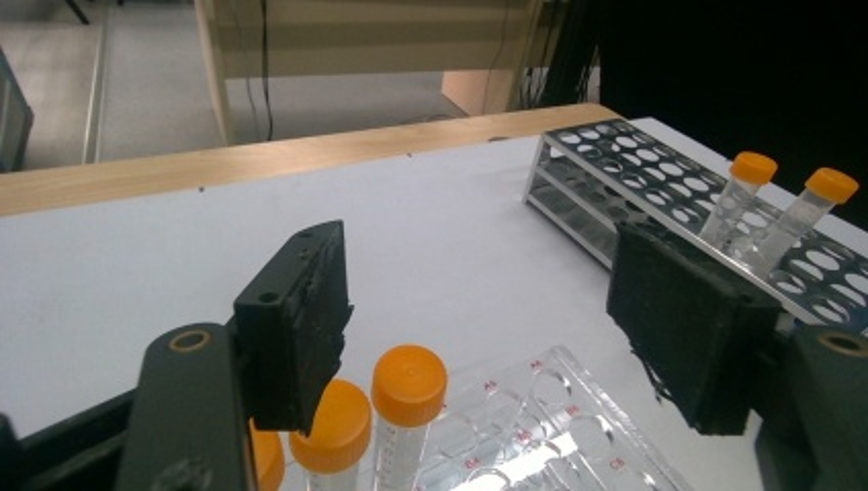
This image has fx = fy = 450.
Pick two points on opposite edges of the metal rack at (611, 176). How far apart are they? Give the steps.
True size ~ 23.6 cm
Opposite edges: (539, 150), (847, 324)
Apparent size = sqrt((847 - 539)**2 + (324 - 150)**2) = 354 px
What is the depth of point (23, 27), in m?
2.485
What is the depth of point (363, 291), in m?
0.310
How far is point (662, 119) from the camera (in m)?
1.324
